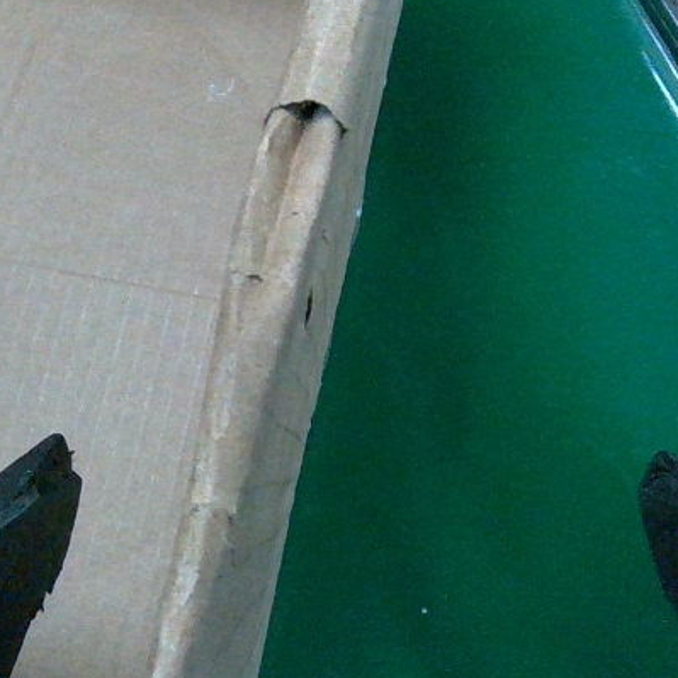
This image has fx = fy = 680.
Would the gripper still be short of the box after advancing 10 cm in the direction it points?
yes
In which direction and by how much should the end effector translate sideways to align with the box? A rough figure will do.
11 cm left
